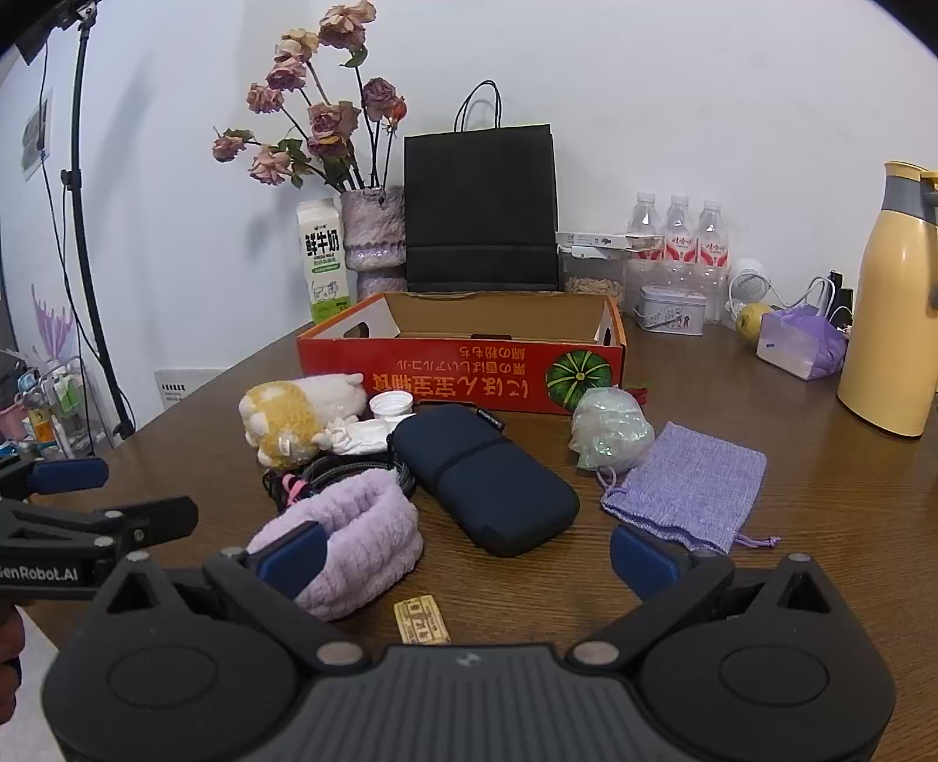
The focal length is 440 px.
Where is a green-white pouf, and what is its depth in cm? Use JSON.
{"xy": [613, 427], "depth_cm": 28.1}
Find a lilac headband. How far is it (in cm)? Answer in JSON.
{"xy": [346, 538], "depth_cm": 19.2}
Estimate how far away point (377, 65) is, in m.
0.621
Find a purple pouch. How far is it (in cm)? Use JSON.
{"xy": [689, 492], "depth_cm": 27.9}
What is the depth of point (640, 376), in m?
0.478
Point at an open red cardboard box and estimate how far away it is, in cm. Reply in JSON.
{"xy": [458, 375], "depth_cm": 40.1}
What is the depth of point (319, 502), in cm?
21.2
